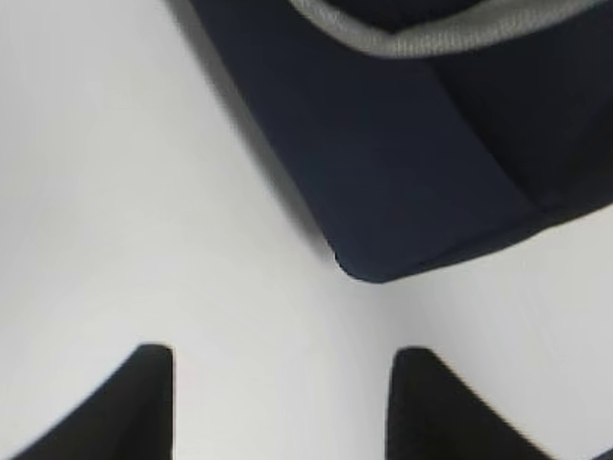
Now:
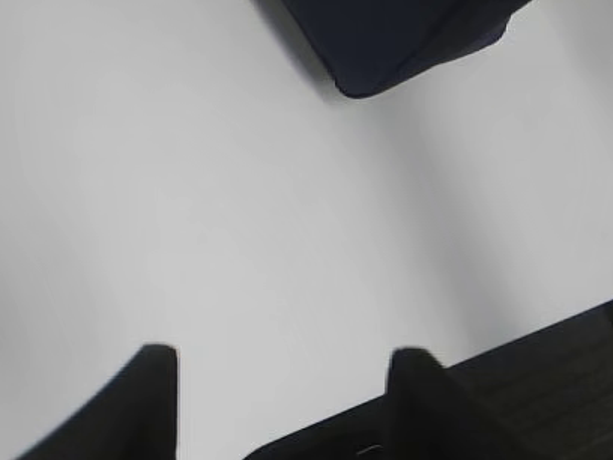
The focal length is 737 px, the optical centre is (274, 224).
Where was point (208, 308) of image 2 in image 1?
out of view
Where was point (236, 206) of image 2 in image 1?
[221, 396]
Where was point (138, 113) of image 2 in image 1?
[116, 298]
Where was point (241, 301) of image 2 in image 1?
out of view
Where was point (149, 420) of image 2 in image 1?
on the gripper
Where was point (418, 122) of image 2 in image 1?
[410, 288]
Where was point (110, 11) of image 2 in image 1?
[82, 178]
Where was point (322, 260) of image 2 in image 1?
[309, 449]
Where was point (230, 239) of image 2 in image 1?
[215, 434]
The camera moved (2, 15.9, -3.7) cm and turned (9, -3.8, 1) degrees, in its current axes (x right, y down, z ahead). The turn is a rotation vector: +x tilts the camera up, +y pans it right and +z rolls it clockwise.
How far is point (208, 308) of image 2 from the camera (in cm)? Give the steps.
In image 1: out of view, so can't triangulate
Depth by eye ≈ 38.6 cm
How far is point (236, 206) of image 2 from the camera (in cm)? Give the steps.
In image 1: (221, 396)
Lens distortion: small
Without the rotation = (221, 396) rotated by (-9, 3.8, -1) degrees = (273, 524)
Disparity in y = 524 - 206 = 318 px
Pixels from centre = 524 - 224 = 300 px
Depth = (focal length * move down - pixels from centre * move ahead) / disparity = (737 * 15.9 - 300 * (-3.7)) / 318 = (11718.3 - (-1110)) / 318 = 12828.3 / 318 = 40.3 cm
